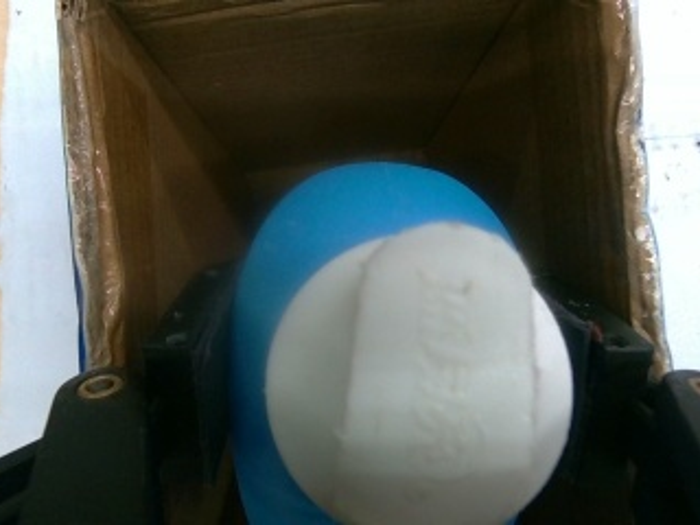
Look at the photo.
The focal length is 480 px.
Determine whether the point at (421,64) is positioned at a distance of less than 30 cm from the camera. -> yes
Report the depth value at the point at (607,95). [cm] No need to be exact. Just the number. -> 9
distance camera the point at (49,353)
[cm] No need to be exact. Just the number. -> 25
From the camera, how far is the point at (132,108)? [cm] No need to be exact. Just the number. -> 10
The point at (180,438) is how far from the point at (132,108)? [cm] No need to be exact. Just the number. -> 7
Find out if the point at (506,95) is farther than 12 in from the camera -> no
